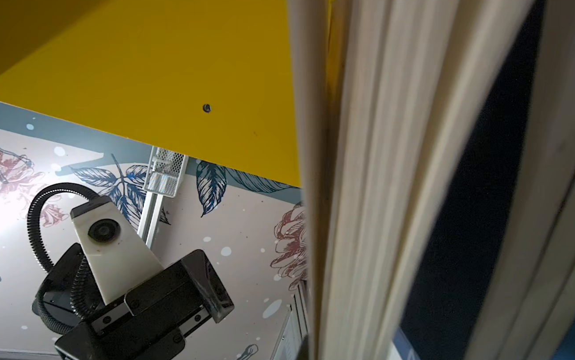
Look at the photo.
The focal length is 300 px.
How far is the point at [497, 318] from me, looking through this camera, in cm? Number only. 7.4
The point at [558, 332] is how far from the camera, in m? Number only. 0.077
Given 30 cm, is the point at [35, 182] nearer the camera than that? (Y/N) N
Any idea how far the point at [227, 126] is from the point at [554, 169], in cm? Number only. 20.6
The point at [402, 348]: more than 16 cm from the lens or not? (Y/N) N
